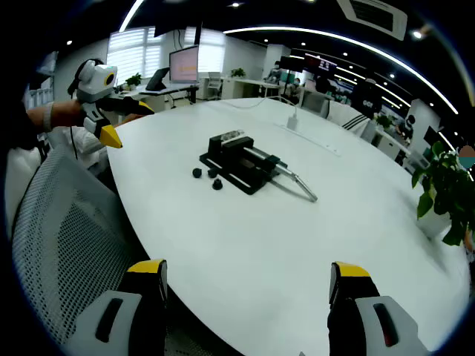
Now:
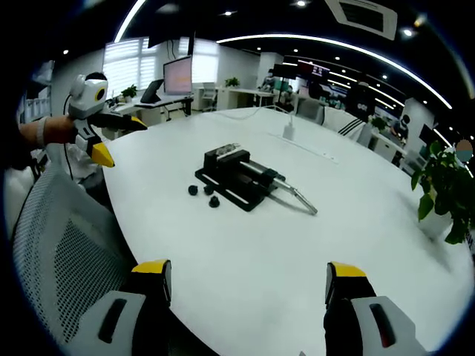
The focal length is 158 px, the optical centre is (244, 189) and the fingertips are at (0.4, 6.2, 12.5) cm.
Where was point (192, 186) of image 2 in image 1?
[197, 169]
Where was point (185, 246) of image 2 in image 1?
[186, 229]
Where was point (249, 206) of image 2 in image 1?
[251, 190]
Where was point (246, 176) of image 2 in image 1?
[249, 161]
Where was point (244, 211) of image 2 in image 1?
[246, 194]
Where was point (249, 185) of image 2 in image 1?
[251, 170]
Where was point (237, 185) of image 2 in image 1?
[240, 169]
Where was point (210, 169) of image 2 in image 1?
[214, 154]
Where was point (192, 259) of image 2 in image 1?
[193, 245]
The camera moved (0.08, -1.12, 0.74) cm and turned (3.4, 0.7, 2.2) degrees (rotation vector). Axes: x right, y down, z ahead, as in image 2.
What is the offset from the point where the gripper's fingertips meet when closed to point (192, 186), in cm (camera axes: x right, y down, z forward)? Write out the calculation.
Match in image 1: (197, 169)
Lens distortion: small
Corrected for the turn = (197, 169) rotated by (-3.4, -0.7, -2.2) degrees = (195, 180)
Parallax in y = 180 − 186 = -6 px, too small to triangulate
Estimated depth ≈ 27.4 cm
Right of the camera ≈ -9.4 cm
Down from the camera ≈ -0.4 cm
From the fingertips = (right, down, depth) − fingertips = (-9.4, -0.4, 27.4) − (0.4, 6.2, 12.5) = (-9.8, -6.6, 14.9) cm
Between the fingers? no
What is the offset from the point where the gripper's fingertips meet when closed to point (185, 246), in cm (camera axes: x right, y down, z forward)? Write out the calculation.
Match in image 1: (186, 229)
Lens distortion: small
Corrected for the turn = (186, 229) rotated by (-3.4, -0.7, -2.2) degrees = (185, 242)
Parallax in y = 242 − 246 = -4 px, too small to triangulate
Estimated depth ≈ 19.3 cm
Right of the camera ≈ -8.1 cm
Down from the camera ≈ 7.8 cm
From the fingertips = (right, down, depth) − fingertips = (-8.1, 7.8, 19.3) − (0.4, 6.2, 12.5) = (-8.5, 1.6, 6.8) cm
Between the fingers? no
